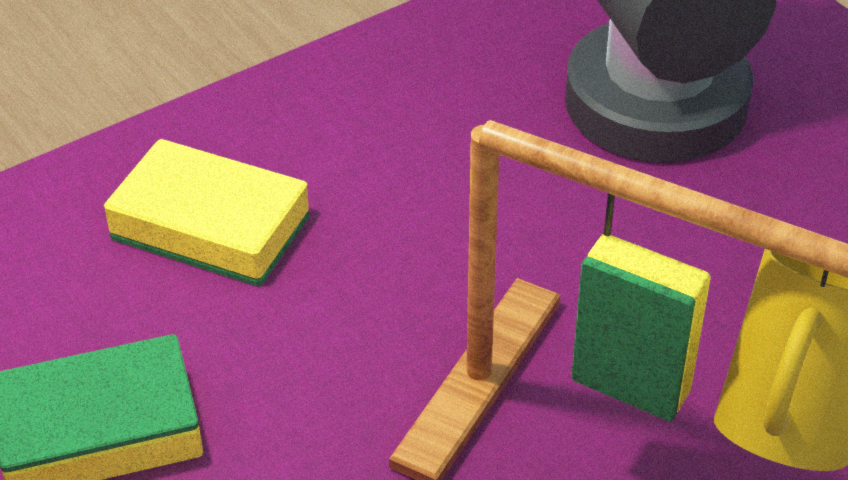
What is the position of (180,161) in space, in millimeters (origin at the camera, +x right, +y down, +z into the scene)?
(-158, -51, 1029)

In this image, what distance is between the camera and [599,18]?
1.19 m

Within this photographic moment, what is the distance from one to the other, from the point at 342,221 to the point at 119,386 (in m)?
0.21

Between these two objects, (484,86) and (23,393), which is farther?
(484,86)

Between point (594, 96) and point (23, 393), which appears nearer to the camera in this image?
point (23, 393)

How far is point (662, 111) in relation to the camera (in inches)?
41.60

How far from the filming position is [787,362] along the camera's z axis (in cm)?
72.7

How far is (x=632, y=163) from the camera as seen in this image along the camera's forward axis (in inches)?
42.21

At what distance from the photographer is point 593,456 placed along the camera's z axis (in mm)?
895

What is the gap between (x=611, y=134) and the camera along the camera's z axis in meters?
1.06

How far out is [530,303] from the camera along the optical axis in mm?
964

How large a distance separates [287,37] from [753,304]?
1.80 meters

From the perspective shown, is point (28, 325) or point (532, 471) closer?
point (532, 471)

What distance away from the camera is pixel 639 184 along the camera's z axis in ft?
2.50

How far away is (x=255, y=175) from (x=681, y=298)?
0.35m

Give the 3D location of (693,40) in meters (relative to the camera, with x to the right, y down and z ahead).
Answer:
(0.172, -0.127, 1.009)

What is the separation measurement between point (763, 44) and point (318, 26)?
4.719ft

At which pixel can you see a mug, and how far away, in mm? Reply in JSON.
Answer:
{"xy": [806, 363], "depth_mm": 759}
